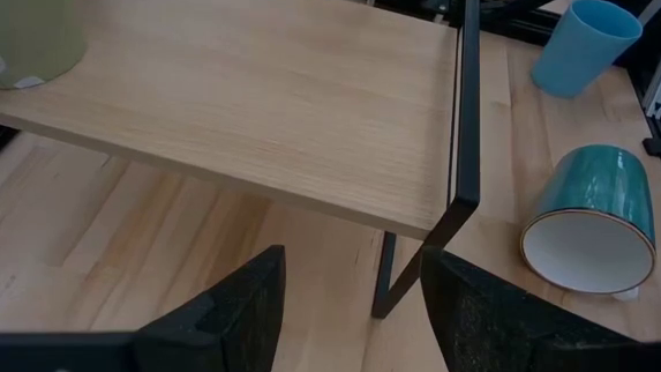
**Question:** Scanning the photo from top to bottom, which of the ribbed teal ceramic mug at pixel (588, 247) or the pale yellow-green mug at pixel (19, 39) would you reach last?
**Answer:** the ribbed teal ceramic mug

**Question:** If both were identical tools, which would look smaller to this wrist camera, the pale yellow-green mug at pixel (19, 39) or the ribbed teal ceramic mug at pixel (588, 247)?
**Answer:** the ribbed teal ceramic mug

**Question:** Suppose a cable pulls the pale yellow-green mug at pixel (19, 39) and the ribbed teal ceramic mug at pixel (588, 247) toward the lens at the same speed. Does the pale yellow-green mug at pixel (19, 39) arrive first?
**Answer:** yes

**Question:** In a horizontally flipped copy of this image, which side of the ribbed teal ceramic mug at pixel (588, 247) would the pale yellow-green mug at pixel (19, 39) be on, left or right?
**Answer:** right

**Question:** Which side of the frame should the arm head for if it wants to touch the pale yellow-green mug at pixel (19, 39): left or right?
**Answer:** left

